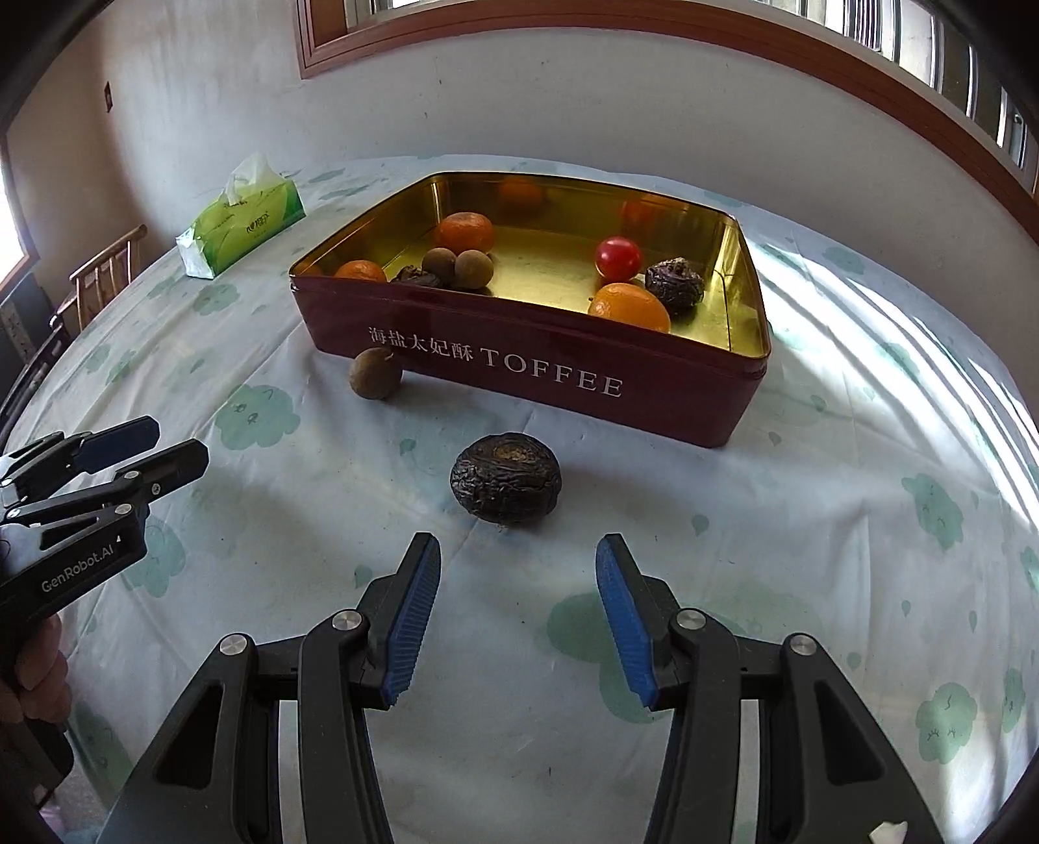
Prompt: Suppose the robot picks up the small dark fruit @ 376,371, then the cherry tomato @ 618,259. Which way does its hand move between the picks, right or left?
A. right B. left
Response: A. right

Prompt: Which side of centre would the cloth @ 293,502 appear on in a copy of this photo wrongly mirrored left-to-right once, right or left?
A. left B. right
Response: B. right

Prompt: Trimming the image from the top edge downward, which of the cherry tomato @ 618,259 or the dark wrinkled fruit @ 506,479 stays visible longer?
A. the cherry tomato B. the dark wrinkled fruit
Response: B. the dark wrinkled fruit

Prompt: If we want the cherry tomato @ 618,259 and the small dark fruit @ 376,371 less likely to touch, which way should the small dark fruit @ 376,371 be nudged sideways in the picture, right or left?
A. right B. left
Response: B. left

Prompt: Is the cloth @ 293,502 closer to the right or left edge of the photo?
A. left B. right
Response: A. left

